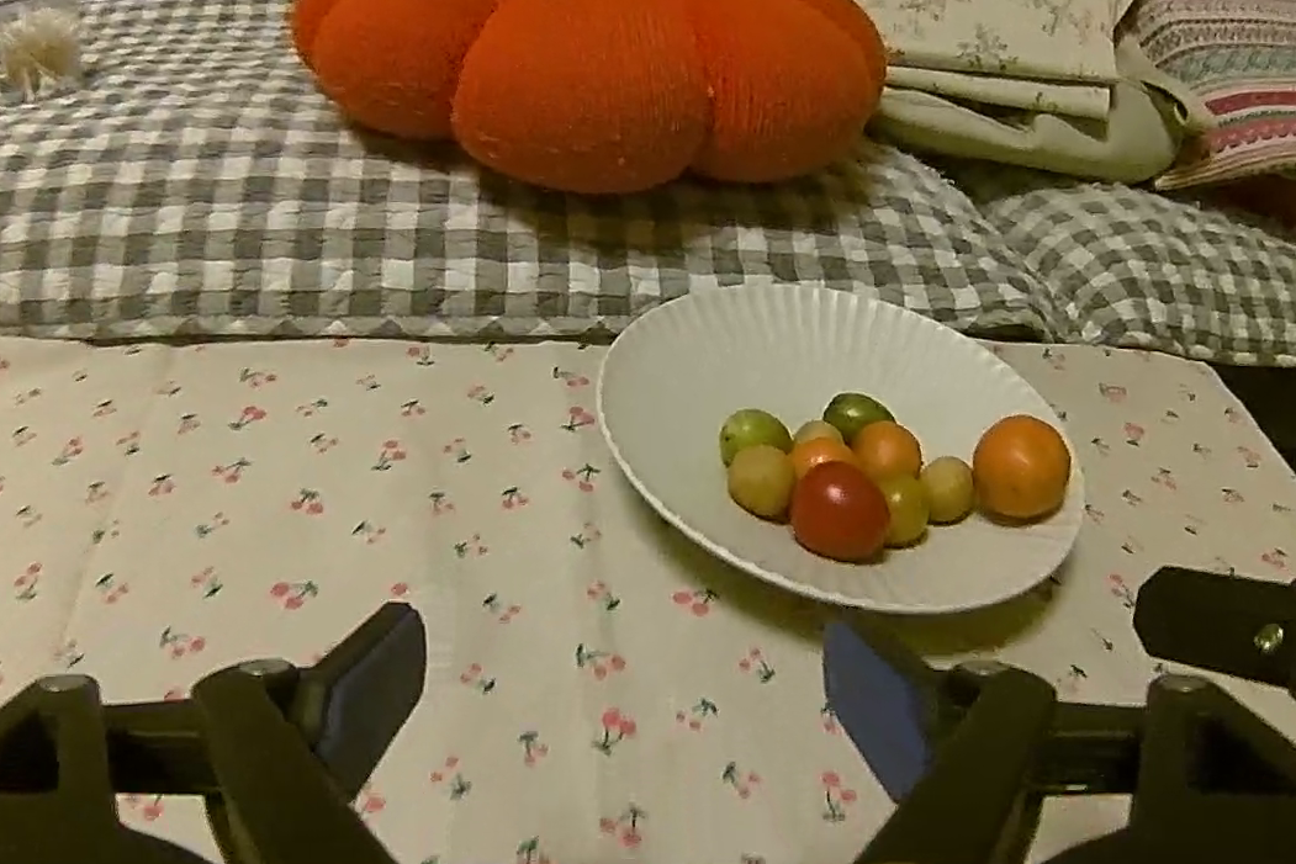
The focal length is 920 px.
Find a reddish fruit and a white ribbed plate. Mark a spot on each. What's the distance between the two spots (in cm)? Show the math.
Reddish fruit: at (839, 515), depth ≈ 32.8 cm
White ribbed plate: at (777, 349), depth ≈ 44.1 cm
Gap in the image plane ≈ 6.8 cm
Depth gap = 44.1 − 32.8 = 11.3 cm
Total distance = √(gap in the image plane² + depth gap²) = √(6.8² + 11.3²) = 13.2 cm
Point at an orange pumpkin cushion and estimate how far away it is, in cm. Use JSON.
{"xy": [586, 59], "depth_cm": 41.8}
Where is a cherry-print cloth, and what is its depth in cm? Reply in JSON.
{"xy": [10, 510], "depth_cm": 32.5}
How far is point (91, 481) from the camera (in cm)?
34.6
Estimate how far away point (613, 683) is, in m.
0.307
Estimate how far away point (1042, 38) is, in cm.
60.2
